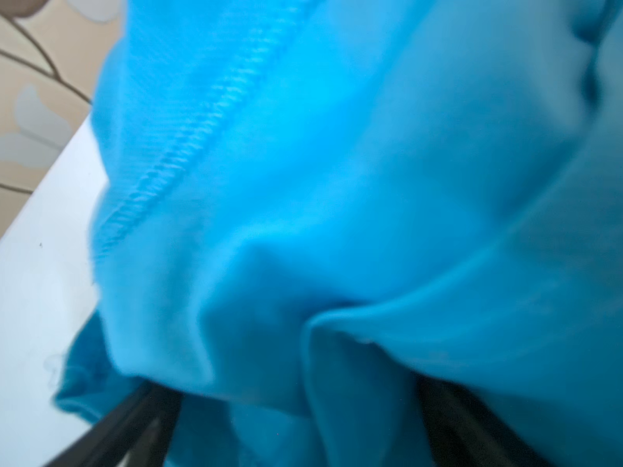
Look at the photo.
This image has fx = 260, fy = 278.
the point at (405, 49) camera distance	5.3 centimetres
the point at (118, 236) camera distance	7.7 centimetres
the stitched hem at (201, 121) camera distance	6.6 centimetres
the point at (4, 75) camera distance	25.2 centimetres
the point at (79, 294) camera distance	19.5 centimetres
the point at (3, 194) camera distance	30.4 centimetres
